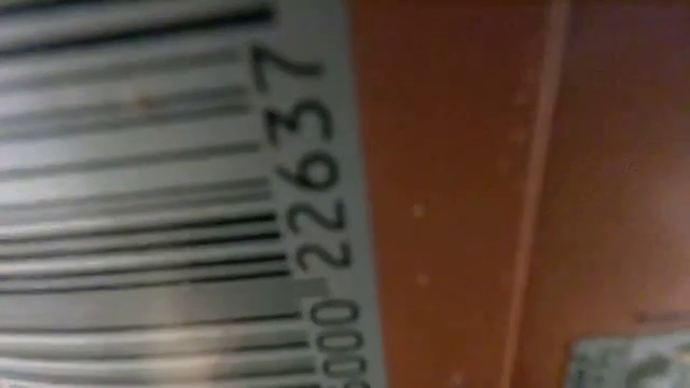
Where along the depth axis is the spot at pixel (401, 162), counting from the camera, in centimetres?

Approximately 5.0 cm.

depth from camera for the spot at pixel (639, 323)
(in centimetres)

Estimated at 6.0 cm.

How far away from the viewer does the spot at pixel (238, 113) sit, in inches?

1.8 in from the camera.

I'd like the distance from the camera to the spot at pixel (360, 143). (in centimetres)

It's 4.9 cm away.

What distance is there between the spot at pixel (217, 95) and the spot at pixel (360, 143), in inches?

Straight line: 0.8 in.

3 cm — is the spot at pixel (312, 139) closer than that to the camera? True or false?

false

